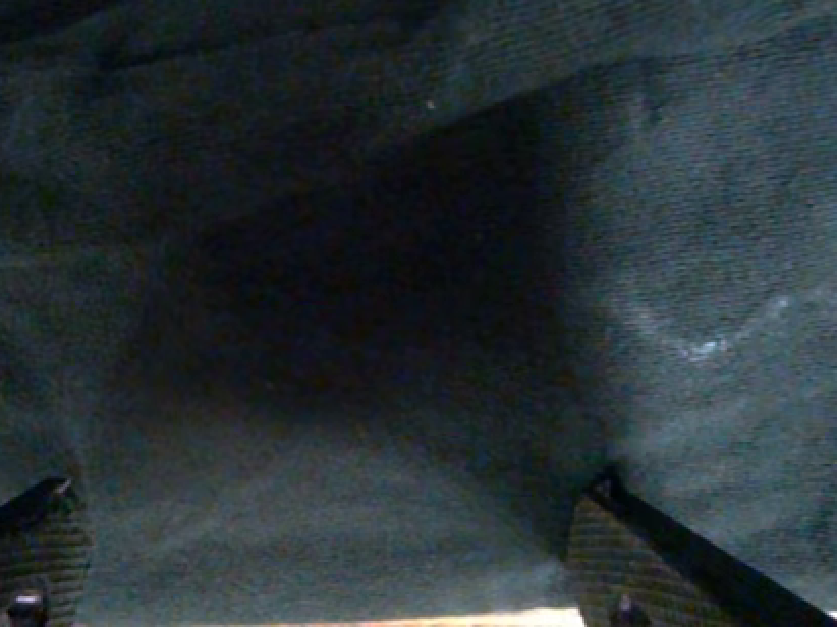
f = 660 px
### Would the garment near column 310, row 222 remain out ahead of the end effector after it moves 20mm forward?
no

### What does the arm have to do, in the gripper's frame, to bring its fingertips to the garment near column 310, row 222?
2mm to the left, 42mm up, 8mm forward

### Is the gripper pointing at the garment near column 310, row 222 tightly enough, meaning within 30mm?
no

